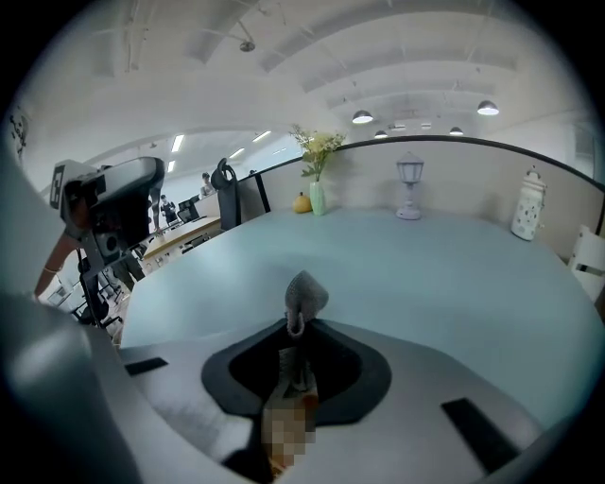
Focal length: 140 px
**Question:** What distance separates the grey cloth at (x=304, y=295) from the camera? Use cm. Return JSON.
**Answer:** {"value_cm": 9.9}

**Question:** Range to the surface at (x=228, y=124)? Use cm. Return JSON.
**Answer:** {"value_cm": 189.9}

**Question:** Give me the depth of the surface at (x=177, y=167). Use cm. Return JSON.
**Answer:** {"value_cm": 370.4}

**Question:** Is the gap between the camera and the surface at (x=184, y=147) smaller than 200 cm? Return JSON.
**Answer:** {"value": false}

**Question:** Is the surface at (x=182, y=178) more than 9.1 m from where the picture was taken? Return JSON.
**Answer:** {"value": false}

